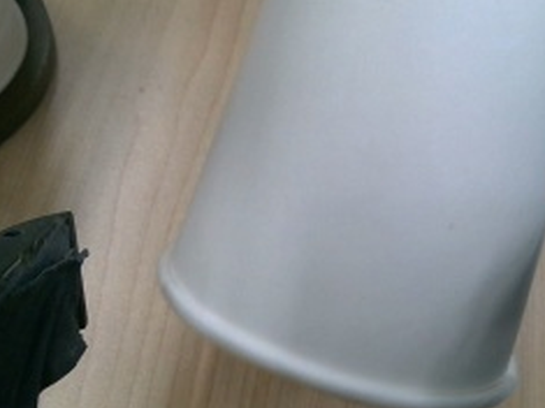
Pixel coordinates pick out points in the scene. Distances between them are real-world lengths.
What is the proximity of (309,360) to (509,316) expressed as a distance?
1.40 inches

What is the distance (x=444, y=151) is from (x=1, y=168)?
0.171 metres

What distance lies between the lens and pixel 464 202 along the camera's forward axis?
0.273 feet

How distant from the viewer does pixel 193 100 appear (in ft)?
0.706

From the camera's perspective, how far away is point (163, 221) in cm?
19.3

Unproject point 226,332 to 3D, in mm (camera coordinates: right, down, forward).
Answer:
(-8, 23, 88)

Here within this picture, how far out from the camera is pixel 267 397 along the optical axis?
0.174 m

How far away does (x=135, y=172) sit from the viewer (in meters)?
0.199

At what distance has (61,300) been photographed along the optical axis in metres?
0.074

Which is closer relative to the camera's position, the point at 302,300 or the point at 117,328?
the point at 302,300

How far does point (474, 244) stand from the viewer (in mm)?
85

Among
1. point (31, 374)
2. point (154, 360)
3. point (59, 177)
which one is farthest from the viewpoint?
point (59, 177)

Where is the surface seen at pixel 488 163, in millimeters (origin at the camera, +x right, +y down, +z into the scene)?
(36, -7, 83)

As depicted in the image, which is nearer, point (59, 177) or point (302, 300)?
point (302, 300)

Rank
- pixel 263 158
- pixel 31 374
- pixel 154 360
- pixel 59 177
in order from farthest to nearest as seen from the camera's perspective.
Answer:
pixel 59 177, pixel 154 360, pixel 263 158, pixel 31 374

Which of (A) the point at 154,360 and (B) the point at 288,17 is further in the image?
(A) the point at 154,360

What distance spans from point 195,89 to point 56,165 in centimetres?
6.5

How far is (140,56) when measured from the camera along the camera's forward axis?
0.220 metres

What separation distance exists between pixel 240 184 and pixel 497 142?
4.4 centimetres

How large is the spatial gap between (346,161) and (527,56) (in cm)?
3.2

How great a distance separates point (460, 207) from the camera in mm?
83

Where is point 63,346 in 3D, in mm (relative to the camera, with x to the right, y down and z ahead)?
(-32, 22, 76)
